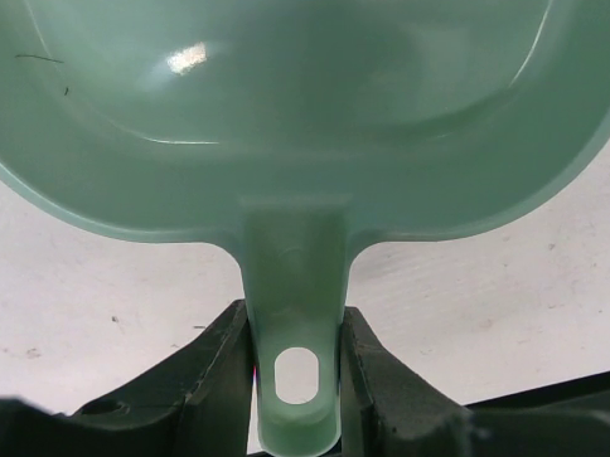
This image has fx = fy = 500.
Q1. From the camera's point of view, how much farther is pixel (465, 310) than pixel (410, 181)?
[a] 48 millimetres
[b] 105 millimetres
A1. [b]

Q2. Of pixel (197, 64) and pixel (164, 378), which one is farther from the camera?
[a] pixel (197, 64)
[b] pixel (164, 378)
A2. [a]

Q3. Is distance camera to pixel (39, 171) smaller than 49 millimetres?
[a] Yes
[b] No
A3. [b]

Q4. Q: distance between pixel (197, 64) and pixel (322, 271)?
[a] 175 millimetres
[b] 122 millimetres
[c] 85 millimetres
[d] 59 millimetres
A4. [d]

